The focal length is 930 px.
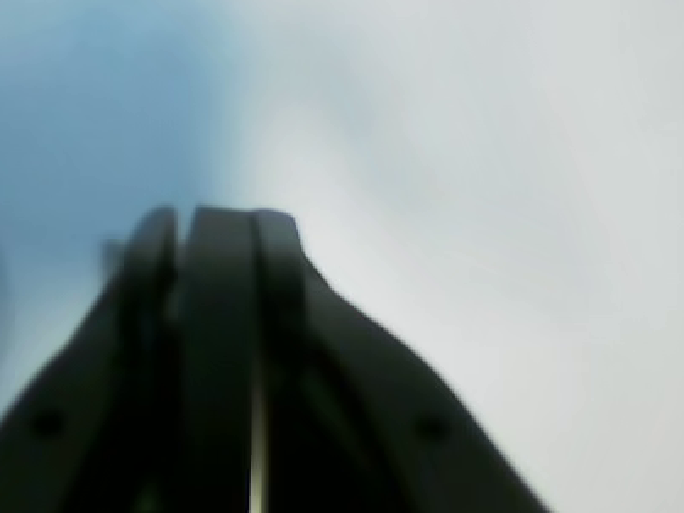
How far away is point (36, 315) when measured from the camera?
0.550ft

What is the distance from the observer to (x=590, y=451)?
200 millimetres

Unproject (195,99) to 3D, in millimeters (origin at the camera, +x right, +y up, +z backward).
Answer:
(-26, 27, -166)

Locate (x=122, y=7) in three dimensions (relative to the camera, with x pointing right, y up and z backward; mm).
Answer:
(-38, 42, -161)

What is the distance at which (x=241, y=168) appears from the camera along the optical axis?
17.1 cm

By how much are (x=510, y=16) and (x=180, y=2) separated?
59mm

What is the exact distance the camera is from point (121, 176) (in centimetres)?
16.6

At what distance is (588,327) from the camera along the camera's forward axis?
0.193m

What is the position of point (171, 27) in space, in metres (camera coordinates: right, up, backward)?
(-0.030, 0.039, -0.163)

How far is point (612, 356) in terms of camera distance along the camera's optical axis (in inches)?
7.70

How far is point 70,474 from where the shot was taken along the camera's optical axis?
73 millimetres

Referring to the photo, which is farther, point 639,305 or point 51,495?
point 639,305

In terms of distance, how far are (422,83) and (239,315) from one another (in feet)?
0.312

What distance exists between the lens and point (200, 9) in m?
0.164

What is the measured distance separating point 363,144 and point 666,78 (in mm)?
58

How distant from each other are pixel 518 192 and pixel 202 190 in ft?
0.197

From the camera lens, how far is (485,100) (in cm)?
17.8

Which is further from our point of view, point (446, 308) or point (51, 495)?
point (446, 308)

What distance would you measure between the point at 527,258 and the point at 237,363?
0.360ft

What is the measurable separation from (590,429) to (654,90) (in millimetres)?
68

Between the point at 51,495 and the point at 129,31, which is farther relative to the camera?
the point at 129,31
